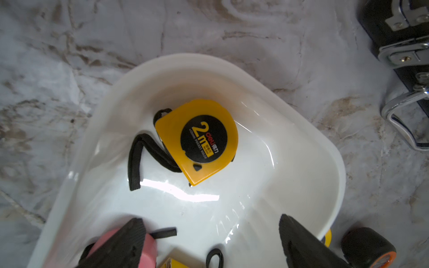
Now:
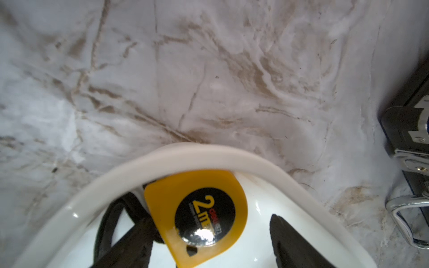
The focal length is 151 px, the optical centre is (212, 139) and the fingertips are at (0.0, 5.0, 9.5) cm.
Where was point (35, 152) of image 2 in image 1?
[55, 109]
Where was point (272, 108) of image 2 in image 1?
[238, 32]
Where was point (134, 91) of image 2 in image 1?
[112, 42]
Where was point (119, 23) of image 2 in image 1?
out of view
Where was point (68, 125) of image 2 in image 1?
[70, 83]
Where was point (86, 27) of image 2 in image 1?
out of view
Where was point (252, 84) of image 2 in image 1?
[213, 12]
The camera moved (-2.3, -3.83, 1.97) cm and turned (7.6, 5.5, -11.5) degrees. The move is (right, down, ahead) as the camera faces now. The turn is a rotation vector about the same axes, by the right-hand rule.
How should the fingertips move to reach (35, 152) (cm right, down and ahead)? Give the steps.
Match in image 1: (55, 109)
Lens distortion: small
Corrected for the turn = (55, 109) rotated by (-7.6, -5.5, 11.5) degrees = (36, 93)
Disparity in y = 93 - 152 = -59 px
Pixels from centre = 93 - 139 = -46 px
Depth = (focal length * move down - pixels from centre * move ahead) / disparity = (151 * (-3.83) - (-46) * 1.97) / (-59) = (-578.33 - (-90.62)) / (-59) = -487.71 / (-59) = 8.3 cm
Right of the camera = (x - centre x) * depth / focal length = (35 - 212) * 8.3 / 151 = -9.7 cm
Down from the camera = (y - centre y) * depth / focal length = (152 - 139) * 8.3 / 151 = 0.7 cm
Offset = (right, down, depth) - fingertips = (-9.7, 0.7, 8.3) - (0.0, 5.0, 9.5) = (-9.7, -4.3, -1.2) cm
Would the fingertips close on that exact spot? no
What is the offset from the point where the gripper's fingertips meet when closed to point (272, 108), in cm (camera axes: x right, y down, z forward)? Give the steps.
Match in image 1: (238, 32)
Lens distortion: small, but non-square pixels can throw off triangulation
Estimated depth: about 11.7 cm
Right of the camera = (x - centre x) * depth / focal length = (272 - 212) * 11.7 / 151 = 4.6 cm
Down from the camera = (y - centre y) * depth / focal length = (108 - 139) * 11.7 / 151 = -2.4 cm
Offset = (right, down, depth) - fingertips = (4.6, -2.4, 11.7) - (0.0, 5.0, 9.5) = (4.6, -7.4, 2.2) cm
Would the fingertips close on that exact spot? no
